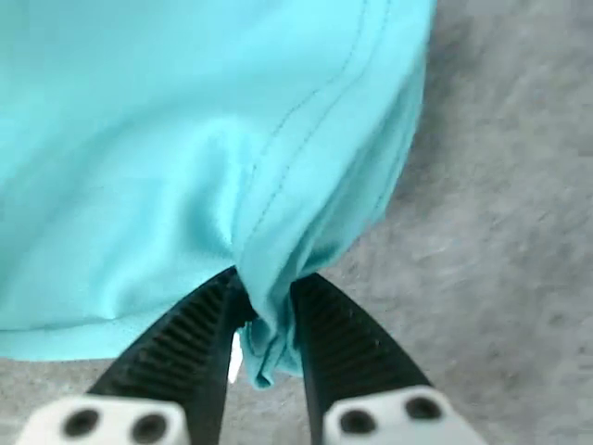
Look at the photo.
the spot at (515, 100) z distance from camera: 16cm
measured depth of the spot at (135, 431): 7cm
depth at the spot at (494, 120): 17cm
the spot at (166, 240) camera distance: 17cm
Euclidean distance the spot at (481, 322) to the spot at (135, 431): 17cm
